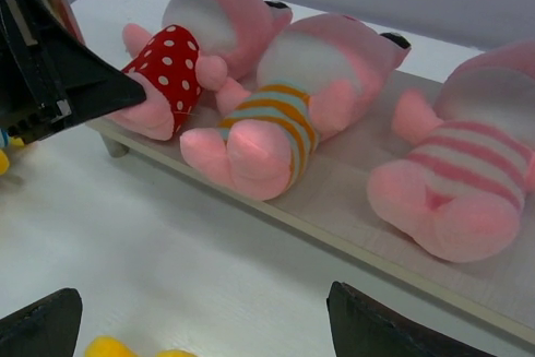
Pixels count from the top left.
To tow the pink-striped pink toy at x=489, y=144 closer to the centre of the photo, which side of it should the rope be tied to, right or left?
left
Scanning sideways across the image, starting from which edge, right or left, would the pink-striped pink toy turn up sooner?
right
